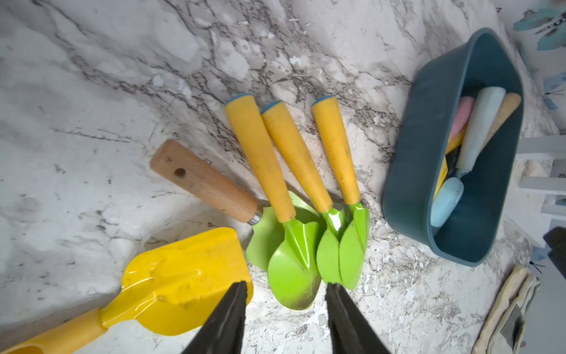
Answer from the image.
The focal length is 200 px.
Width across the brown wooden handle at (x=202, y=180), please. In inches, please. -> 0.9 inches
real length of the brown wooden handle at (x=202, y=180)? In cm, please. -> 8.0 centimetres
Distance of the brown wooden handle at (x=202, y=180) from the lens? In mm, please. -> 135 millimetres
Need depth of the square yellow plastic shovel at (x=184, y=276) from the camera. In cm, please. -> 15.4 centimetres
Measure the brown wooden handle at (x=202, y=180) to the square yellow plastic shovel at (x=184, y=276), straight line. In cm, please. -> 7.5 centimetres
